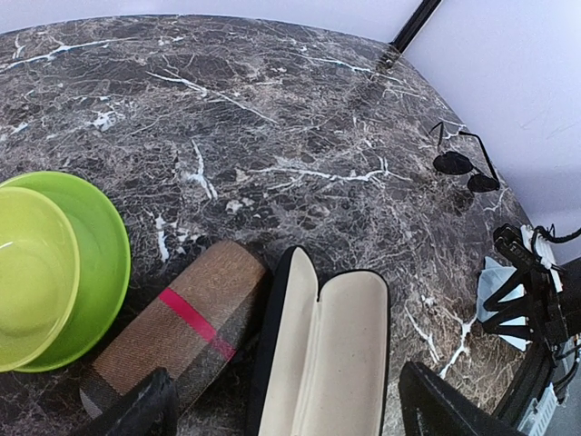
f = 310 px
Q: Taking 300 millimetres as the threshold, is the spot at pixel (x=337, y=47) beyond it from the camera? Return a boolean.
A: true
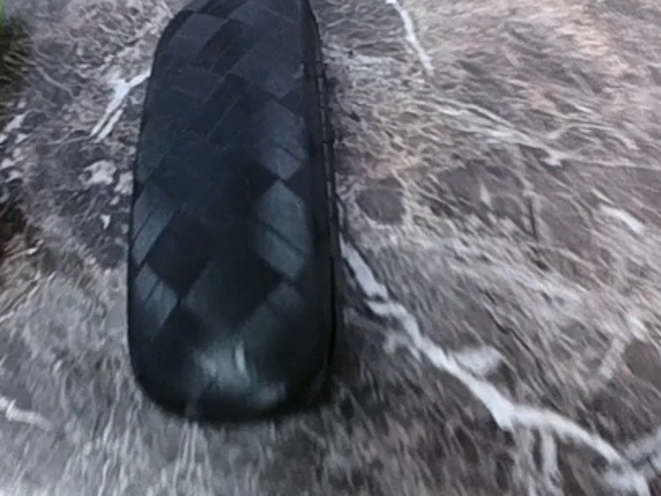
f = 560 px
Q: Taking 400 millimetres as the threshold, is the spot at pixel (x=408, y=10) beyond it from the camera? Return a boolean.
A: false
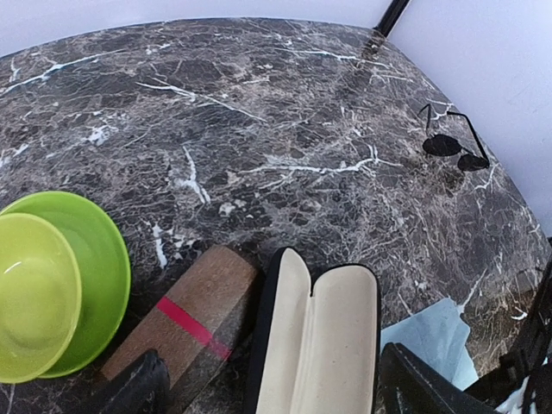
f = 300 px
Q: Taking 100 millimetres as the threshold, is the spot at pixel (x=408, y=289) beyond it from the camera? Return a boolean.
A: true
